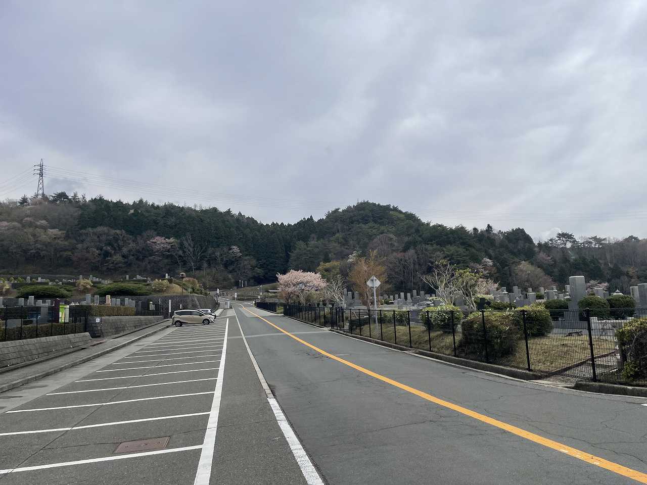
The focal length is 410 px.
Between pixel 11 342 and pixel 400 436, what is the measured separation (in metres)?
14.9

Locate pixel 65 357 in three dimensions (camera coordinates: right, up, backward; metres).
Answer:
(-10.62, -4.75, -16.83)

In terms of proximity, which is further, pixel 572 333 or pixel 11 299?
pixel 11 299

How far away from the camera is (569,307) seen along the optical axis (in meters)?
20.6

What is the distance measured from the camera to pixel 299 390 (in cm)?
916

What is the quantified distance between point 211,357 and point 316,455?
11.9m

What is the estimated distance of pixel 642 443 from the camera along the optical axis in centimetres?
504

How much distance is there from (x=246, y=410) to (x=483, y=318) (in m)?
7.41

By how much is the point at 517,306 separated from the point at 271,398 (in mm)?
18399

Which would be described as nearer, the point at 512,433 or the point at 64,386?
the point at 512,433

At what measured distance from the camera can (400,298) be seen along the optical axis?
55375 mm

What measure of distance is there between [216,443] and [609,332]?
10092mm

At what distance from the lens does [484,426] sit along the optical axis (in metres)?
6.01

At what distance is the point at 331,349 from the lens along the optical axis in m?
17.0

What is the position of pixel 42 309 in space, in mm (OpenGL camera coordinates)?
(-13564, -3230, -19719)

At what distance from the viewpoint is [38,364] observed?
15.1 m

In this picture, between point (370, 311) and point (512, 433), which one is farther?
point (370, 311)

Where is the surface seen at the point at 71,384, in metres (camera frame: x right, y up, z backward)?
(-7.20, -4.06, -11.66)

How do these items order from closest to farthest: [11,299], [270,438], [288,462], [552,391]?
[288,462] < [270,438] < [552,391] < [11,299]

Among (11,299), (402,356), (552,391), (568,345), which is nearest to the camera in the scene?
(552,391)

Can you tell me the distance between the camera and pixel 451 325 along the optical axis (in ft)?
48.4

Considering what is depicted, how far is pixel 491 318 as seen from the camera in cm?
1179

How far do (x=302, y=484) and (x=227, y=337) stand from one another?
21.6 meters
